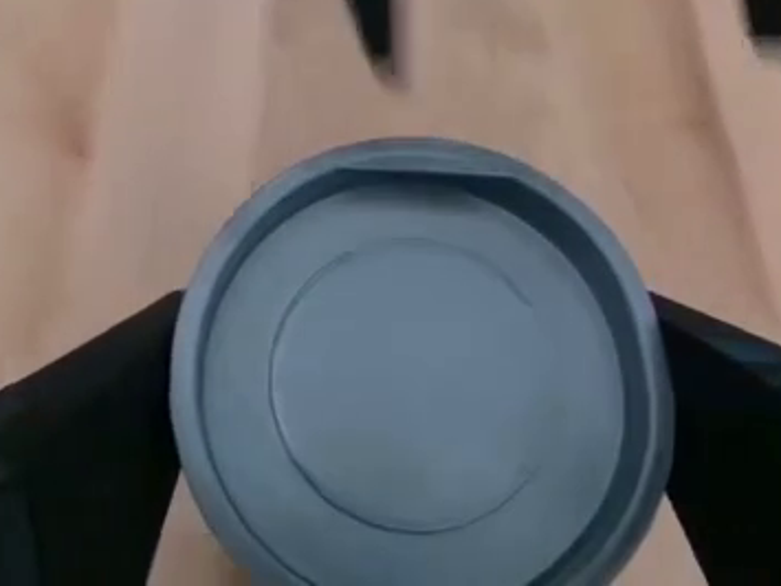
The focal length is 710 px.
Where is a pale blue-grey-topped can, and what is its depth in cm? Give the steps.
Location: (423, 406)
Opposite edges: (174, 362), (661, 362)
Apparent size = 661 − 174 = 487 px
Real size ≈ 5.7 cm
Depth = focal length × real size / apparent size = 710 × 5.7 / 487 = 8.3 cm
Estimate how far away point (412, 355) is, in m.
0.09
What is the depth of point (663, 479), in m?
0.08
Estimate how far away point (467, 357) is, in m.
0.09
